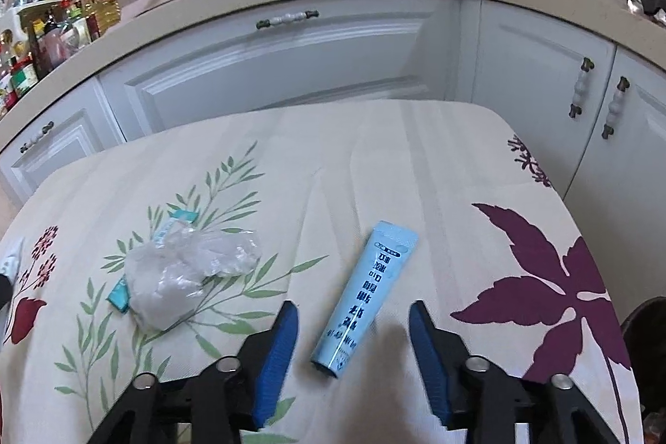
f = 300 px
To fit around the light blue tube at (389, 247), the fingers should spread 1.8 cm.
